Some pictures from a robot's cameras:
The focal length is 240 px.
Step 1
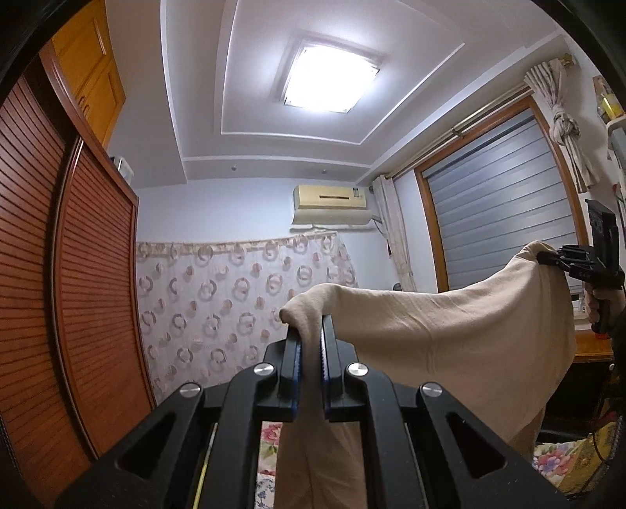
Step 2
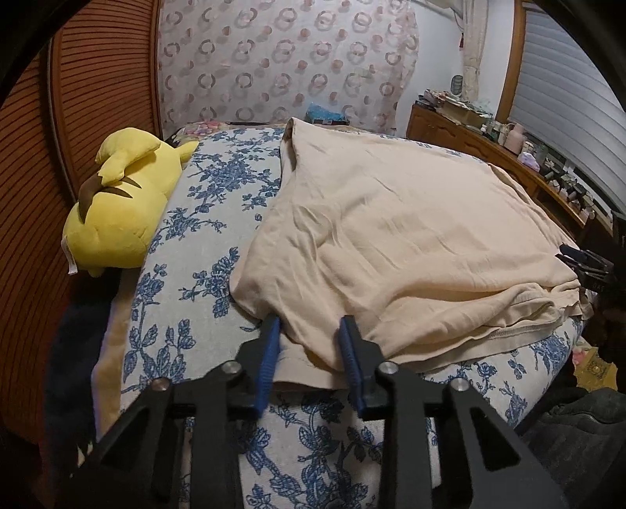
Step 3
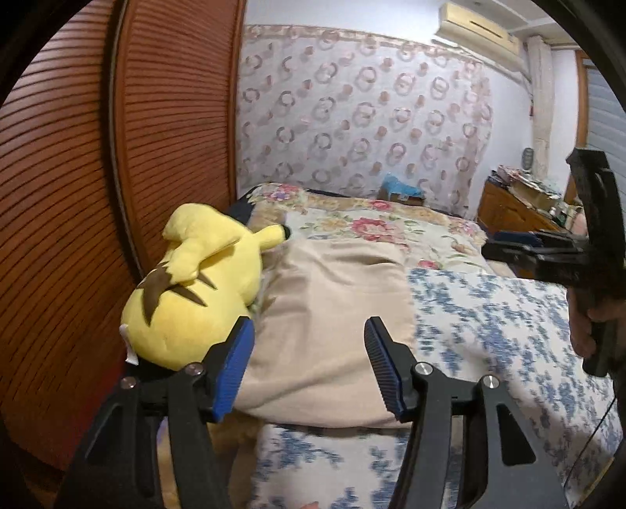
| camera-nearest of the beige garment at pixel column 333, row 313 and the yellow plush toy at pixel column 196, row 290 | beige garment |
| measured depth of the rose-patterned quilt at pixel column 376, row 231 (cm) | 109 |
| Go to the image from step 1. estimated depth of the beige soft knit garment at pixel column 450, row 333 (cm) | 13 |
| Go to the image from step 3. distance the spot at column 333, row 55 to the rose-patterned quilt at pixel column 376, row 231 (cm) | 154 |
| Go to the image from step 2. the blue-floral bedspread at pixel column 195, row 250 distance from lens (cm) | 16 |
